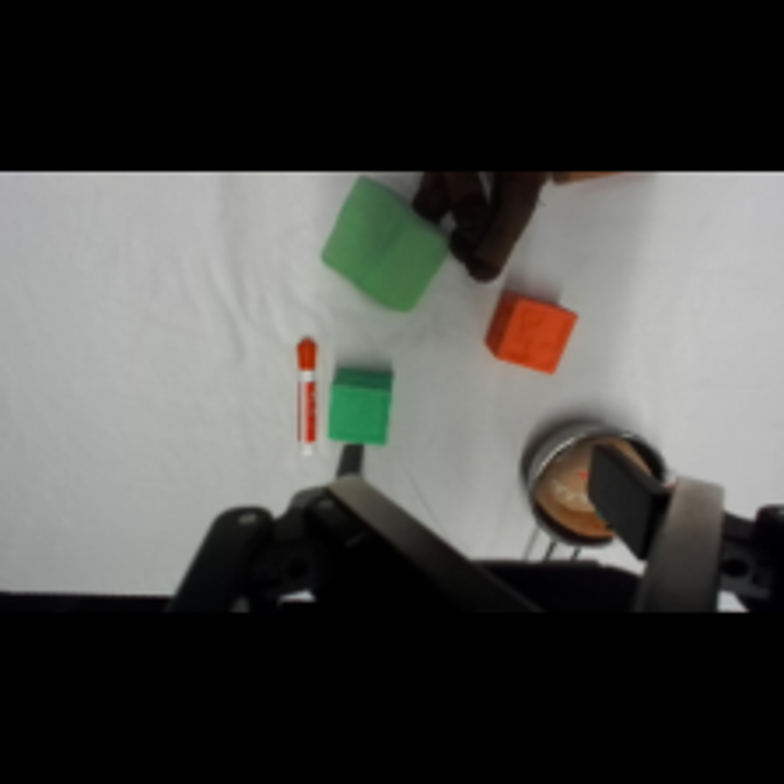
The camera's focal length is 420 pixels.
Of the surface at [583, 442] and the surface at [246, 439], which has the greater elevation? The surface at [583, 442]
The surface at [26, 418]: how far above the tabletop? 0 centimetres
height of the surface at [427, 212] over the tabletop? 4 centimetres
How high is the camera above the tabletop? 41 centimetres
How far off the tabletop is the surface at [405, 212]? 4 centimetres
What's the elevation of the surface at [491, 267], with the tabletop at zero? 5 centimetres
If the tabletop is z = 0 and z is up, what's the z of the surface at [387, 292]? 3 centimetres
